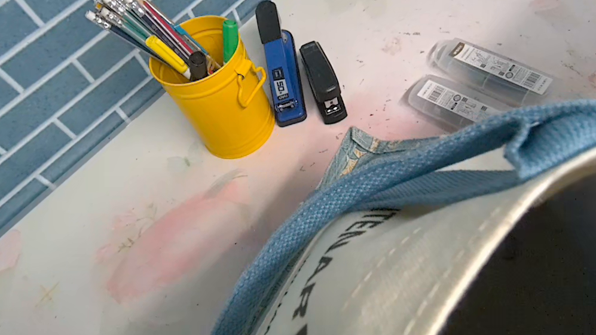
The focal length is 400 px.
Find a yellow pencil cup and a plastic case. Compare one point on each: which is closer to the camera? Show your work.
Yellow pencil cup: pixel (223, 104), depth: about 41.1 cm
Plastic case: pixel (503, 77), depth: about 45.6 cm
Depths: 41.1 < 45.6
Closer to the camera: yellow pencil cup
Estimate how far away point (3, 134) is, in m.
0.457
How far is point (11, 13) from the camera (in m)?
0.411
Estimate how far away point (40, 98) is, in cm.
46.7
